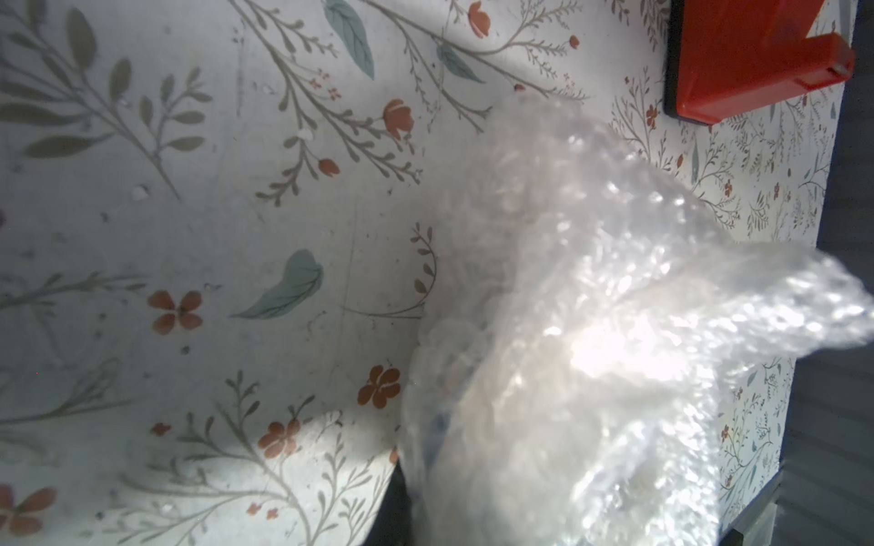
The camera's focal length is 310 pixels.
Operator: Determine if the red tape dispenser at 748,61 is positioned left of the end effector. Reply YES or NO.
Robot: NO
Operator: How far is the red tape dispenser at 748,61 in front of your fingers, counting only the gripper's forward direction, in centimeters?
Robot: The red tape dispenser at 748,61: 13.2 cm.
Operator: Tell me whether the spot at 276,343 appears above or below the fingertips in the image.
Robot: The spot at 276,343 appears above the fingertips in the image.
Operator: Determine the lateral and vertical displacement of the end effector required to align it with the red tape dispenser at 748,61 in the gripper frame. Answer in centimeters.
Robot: The gripper should go 16.8 cm to the right and 10.9 cm up.
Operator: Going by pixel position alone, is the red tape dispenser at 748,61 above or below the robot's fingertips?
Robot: In the image, the red tape dispenser at 748,61 is above the robot's fingertips.
